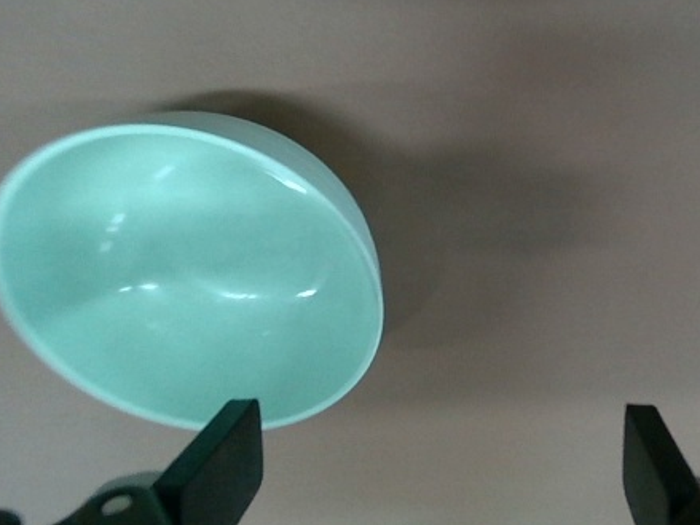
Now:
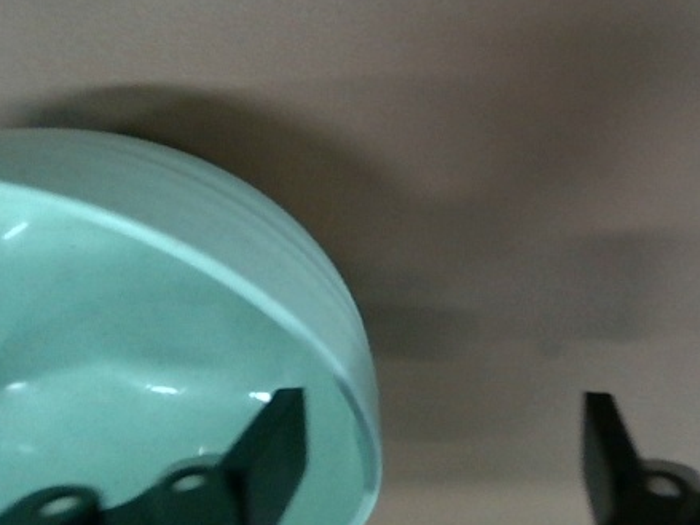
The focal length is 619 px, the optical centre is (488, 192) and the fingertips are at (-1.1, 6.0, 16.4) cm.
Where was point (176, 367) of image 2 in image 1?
[246, 281]
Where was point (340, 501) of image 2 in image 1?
[351, 354]
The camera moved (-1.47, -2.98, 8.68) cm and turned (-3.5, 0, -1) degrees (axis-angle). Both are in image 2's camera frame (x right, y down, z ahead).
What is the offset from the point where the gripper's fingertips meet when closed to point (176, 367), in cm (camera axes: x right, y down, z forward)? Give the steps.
Match in image 1: (246, 281)
Lens distortion: small
Without the rotation = (246, 281) rotated by (3.5, 0, 1) degrees = (246, 239)
Parallax in y = 239 - 367 = -128 px
Pixels from centre = 239 - 192 = 47 px
Depth = (focal length * move down - pixels from centre * move ahead) / parallax = (619 * (-2.98) - 47 * 8.68) / (-128) = (-1844.62 - 407.96) / (-128) = -2252.58 / (-128) = 17.6 cm
Right of the camera = (x - centre x) * depth / focal length = (176 - 488) * 17.6 / 619 = -8.9 cm
Down from the camera = (y - centre y) * depth / focal length = (367 - 192) * 17.6 / 619 = 5.0 cm
Offset = (right, down, depth) - fingertips = (-8.9, 5.0, 17.6) - (-1.1, 6.0, 16.4) = (-7.8, -1.0, 1.2) cm
Between the fingers? no
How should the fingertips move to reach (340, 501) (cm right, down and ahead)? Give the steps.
Match in image 1: (351, 354)
Lens distortion: small
Without the rotation = (351, 354) rotated by (3.5, 0, 1) degrees = (350, 312)
Parallax in y = 312 - 501 = -189 px
Pixels from centre = 312 - 192 = 120 px
Depth = (focal length * move down - pixels from centre * move ahead) / parallax = (619 * (-2.98) - 120 * 8.68) / (-189) = (-1844.62 - 1041.6) / (-189) = -2886.22 / (-189) = 15.3 cm
Right of the camera = (x - centre x) * depth / focal length = (340 - 488) * 15.3 / 619 = -3.7 cm
Down from the camera = (y - centre y) * depth / focal length = (501 - 192) * 15.3 / 619 = 7.6 cm
Offset = (right, down, depth) - fingertips = (-3.7, 7.6, 15.3) - (-1.1, 6.0, 16.4) = (-2.6, 1.6, -1.1) cm
Between the fingers? maybe
